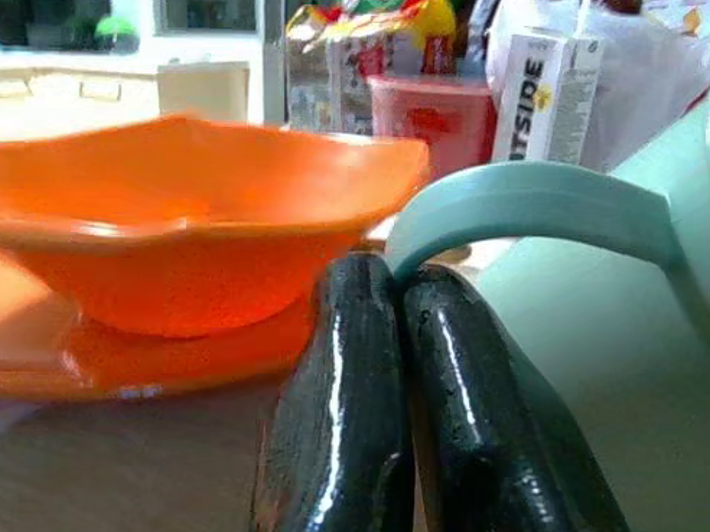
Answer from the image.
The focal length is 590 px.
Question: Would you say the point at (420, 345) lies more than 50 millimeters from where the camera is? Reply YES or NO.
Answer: YES

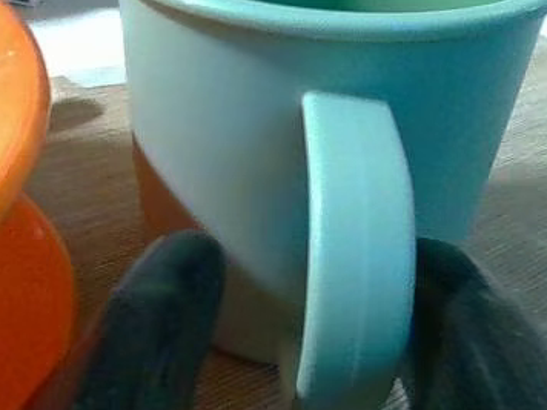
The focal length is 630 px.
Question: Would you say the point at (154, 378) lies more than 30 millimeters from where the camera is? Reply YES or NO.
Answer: YES

